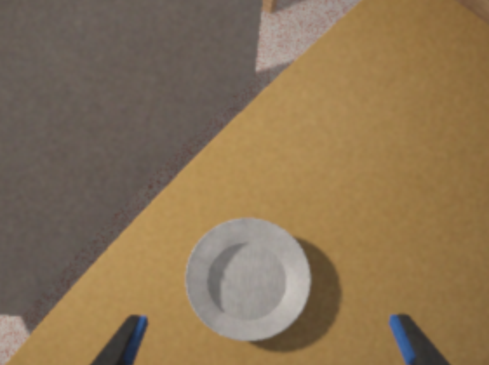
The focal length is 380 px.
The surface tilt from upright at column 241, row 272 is 90°.
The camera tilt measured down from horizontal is 70°.
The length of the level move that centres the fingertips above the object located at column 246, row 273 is 4.0 centimetres.
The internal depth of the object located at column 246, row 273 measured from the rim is 2.9 centimetres.
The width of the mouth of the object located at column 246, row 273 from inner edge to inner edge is 12.1 centimetres.
